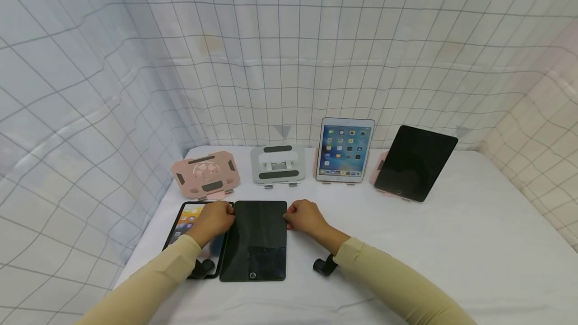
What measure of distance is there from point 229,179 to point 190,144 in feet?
0.779

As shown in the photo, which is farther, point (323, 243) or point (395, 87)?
point (395, 87)

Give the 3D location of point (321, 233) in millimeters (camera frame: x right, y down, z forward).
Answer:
(46, 152, 422)

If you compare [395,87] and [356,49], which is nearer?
[356,49]

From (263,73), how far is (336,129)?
24.4 cm

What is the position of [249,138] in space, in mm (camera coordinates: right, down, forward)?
(-160, -91, 714)

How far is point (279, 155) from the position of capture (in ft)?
2.189

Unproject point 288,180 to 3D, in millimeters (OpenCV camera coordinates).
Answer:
(-28, 56, 621)

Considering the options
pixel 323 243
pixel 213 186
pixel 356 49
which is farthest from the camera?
pixel 213 186

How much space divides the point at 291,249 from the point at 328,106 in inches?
17.17

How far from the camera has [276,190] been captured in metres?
0.605

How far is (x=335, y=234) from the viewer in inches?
16.43

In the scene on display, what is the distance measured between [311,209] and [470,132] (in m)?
0.620

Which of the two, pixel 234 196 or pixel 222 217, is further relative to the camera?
pixel 234 196

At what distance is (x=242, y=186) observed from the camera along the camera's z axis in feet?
1.982

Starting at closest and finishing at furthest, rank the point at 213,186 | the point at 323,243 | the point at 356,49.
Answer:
the point at 323,243, the point at 356,49, the point at 213,186

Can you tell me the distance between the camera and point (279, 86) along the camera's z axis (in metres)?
0.578

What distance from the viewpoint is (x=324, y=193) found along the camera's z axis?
0.605 m

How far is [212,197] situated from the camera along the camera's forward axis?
0.576 m

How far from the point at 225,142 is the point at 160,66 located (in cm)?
28.3

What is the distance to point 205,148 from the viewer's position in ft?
2.354

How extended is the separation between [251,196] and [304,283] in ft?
0.860

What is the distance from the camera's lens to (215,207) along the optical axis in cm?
45.6
